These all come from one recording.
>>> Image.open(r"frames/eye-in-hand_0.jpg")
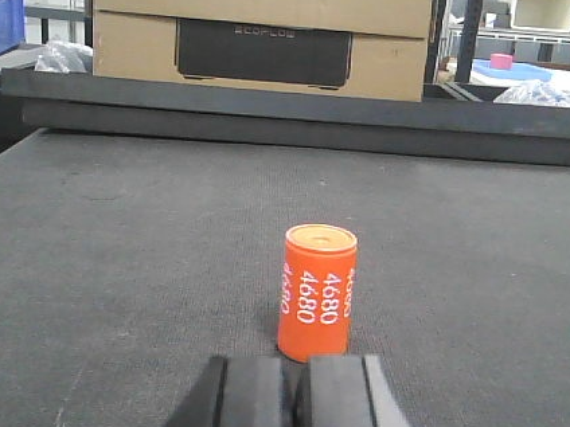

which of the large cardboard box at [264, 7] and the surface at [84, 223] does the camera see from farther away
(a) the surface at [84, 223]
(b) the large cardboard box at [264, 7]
b
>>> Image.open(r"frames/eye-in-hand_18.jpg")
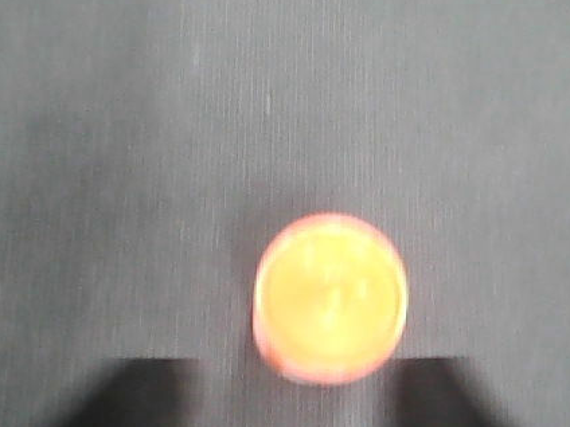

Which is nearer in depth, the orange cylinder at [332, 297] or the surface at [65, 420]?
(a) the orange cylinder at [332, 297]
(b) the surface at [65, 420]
b
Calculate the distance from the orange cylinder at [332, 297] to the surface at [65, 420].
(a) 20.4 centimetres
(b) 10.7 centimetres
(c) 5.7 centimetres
b
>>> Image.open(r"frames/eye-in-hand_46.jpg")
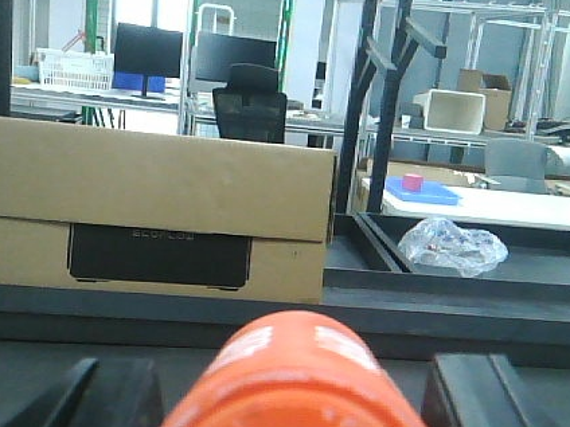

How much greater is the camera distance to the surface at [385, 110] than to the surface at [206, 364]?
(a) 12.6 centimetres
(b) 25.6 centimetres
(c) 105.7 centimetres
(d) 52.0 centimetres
c
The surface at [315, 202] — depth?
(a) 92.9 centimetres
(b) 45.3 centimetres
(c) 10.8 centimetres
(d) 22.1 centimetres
a
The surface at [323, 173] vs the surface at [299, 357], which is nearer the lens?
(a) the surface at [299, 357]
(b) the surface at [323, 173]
a
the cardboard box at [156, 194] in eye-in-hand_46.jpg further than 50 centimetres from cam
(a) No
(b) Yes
b
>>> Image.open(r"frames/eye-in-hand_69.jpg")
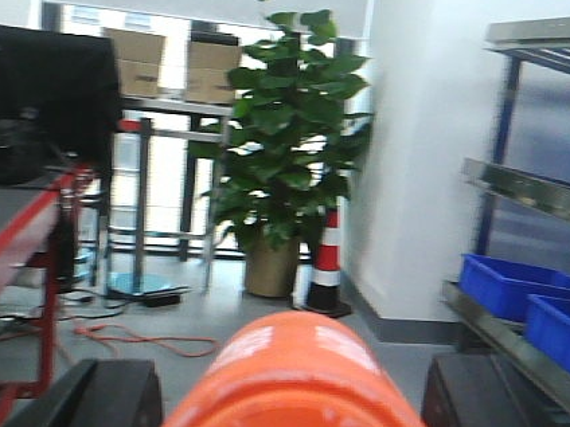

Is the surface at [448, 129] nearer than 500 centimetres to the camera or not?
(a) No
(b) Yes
b
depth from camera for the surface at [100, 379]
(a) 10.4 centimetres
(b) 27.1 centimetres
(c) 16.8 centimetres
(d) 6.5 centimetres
a
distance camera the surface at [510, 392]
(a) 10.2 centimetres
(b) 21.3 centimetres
a
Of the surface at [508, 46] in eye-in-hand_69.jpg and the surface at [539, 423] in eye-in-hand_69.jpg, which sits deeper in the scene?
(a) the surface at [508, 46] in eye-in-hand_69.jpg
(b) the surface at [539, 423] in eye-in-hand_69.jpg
a
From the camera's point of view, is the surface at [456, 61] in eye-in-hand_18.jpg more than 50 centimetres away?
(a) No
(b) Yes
a
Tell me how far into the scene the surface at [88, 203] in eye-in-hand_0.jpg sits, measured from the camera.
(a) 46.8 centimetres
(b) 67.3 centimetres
b
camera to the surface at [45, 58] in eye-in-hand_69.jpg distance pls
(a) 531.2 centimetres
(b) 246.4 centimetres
b
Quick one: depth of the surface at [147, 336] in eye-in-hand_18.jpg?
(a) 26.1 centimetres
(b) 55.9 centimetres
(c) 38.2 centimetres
a
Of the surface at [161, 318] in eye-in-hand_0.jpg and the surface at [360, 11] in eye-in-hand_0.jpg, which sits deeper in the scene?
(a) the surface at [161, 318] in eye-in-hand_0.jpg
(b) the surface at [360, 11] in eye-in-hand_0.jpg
b
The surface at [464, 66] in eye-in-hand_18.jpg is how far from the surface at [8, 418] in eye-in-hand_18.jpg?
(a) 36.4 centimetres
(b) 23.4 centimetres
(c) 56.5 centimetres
b
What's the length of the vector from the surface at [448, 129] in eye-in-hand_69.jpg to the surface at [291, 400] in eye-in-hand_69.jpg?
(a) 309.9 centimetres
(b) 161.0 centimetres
a
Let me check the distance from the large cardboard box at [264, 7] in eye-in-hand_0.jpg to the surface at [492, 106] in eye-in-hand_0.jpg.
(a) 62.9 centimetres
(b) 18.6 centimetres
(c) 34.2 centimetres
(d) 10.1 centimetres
c
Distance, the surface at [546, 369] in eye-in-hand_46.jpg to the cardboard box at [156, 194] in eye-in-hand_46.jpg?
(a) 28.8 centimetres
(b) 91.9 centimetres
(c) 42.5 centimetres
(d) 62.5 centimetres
d
